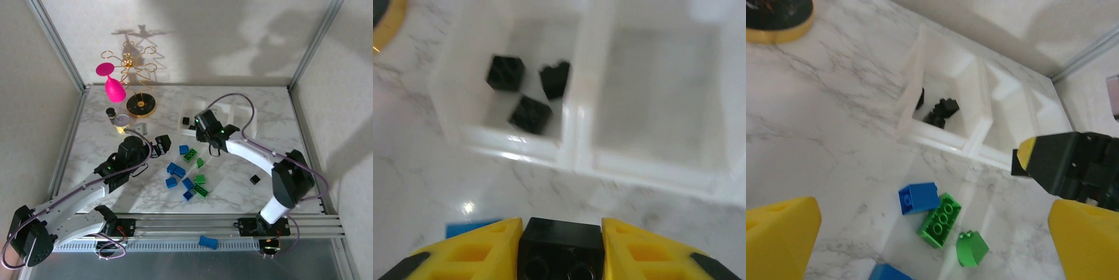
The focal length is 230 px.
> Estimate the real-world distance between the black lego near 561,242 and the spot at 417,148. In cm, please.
23.8 cm
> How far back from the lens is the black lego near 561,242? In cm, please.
7.8 cm
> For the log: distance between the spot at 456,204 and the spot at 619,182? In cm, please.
16.2 cm
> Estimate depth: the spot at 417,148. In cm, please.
25.3 cm
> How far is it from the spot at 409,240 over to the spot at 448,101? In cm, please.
15.0 cm
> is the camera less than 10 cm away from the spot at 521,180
No
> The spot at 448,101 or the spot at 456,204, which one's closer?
The spot at 448,101
